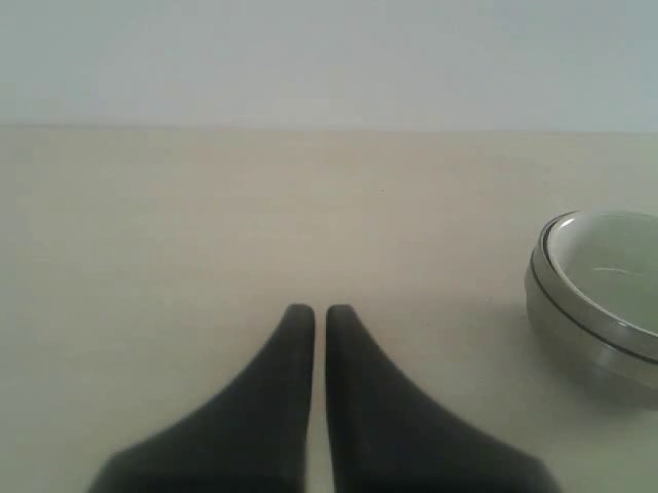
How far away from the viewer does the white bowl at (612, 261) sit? 33.6 cm
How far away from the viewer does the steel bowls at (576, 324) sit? 27.8 cm
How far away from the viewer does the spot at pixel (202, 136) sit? 64.8 cm
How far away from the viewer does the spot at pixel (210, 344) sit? 35.4 cm
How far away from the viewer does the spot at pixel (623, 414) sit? 31.4 cm
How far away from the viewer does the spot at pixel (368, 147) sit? 63.4 cm
